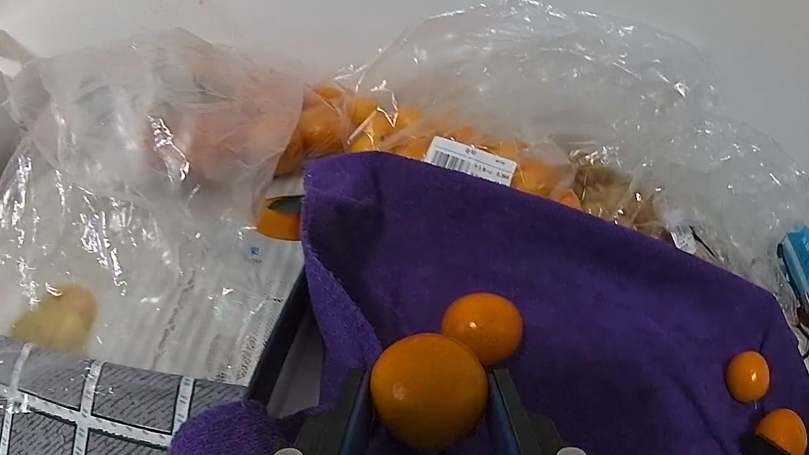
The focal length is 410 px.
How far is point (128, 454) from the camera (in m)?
0.110
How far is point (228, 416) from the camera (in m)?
0.102
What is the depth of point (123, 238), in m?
0.155
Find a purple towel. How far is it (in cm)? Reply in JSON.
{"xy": [631, 326], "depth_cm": 22.1}
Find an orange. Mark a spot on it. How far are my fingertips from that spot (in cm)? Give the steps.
Where the fingertips would meet: at (427, 382), depth ≈ 13.1 cm
Orange: at (428, 386), depth ≈ 10.3 cm
Forward = object depth - fingertip depth = 10.3 - 13.1 = -2.8 cm
Right of the fingertips ≈ 0.0 cm
Down from the fingertips ≈ -0.6 cm
Straight-line distance = √(forward² + right² + down²) = √((-2.8)² + 0.0² + (-0.6)²) = 2.9 cm
